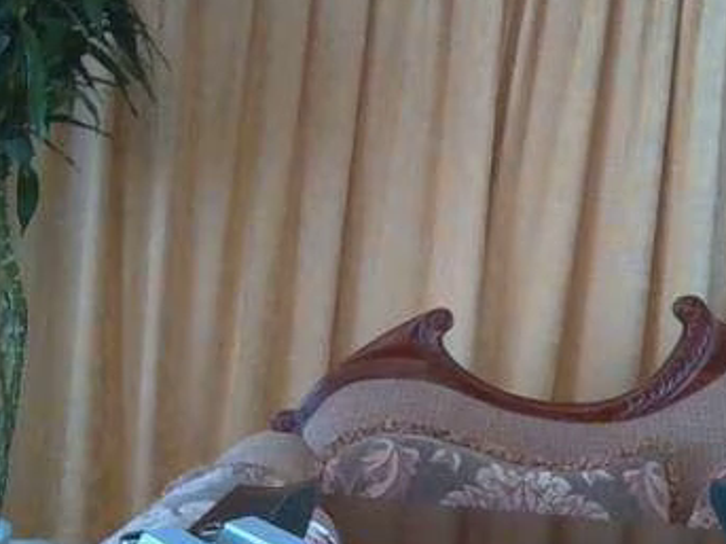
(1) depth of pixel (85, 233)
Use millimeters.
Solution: 2494 mm, roughly.
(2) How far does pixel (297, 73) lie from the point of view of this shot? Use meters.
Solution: 2.430 m.
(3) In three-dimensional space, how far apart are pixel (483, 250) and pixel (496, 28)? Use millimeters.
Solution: The distance is about 628 mm.
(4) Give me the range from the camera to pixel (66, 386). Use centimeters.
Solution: 249.9 cm, roughly.
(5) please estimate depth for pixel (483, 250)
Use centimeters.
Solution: 234.5 cm from the camera.
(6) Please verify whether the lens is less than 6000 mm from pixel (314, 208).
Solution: Yep.
